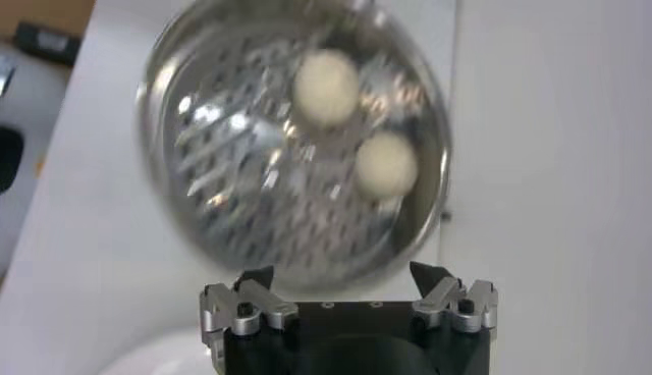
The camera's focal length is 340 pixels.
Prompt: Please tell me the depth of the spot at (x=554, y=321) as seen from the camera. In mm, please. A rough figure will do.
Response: approximately 527 mm

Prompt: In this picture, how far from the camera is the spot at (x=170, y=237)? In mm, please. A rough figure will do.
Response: approximately 447 mm

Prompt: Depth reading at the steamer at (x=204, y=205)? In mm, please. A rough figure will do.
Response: approximately 325 mm

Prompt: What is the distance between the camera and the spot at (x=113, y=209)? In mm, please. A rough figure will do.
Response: approximately 429 mm

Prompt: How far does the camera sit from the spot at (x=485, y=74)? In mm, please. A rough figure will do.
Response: approximately 599 mm

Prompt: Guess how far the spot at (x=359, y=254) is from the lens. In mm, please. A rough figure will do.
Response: approximately 374 mm

